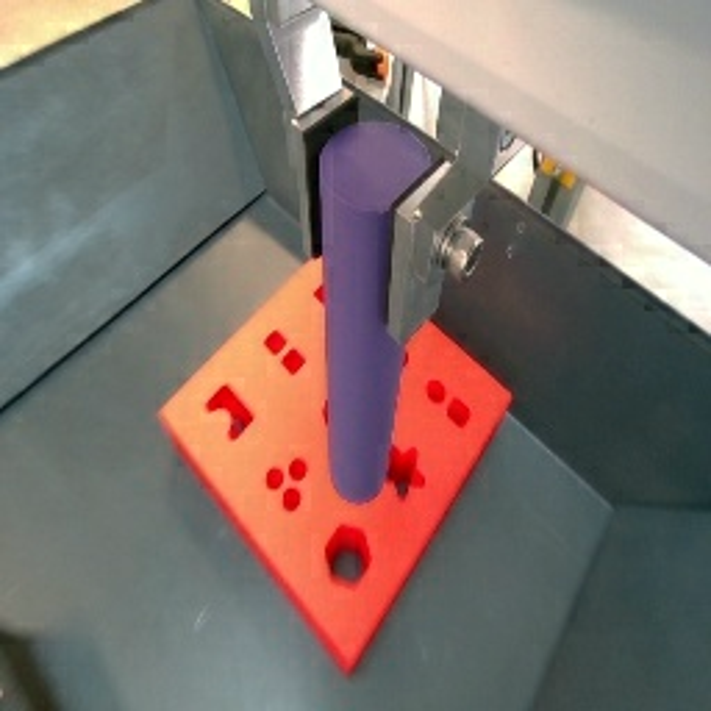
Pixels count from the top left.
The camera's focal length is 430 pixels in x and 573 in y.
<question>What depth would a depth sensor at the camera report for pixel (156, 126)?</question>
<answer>About 50.9 centimetres</answer>
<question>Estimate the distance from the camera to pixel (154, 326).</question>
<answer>About 48.5 centimetres</answer>
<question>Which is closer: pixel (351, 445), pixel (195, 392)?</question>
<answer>Pixel (351, 445)</answer>
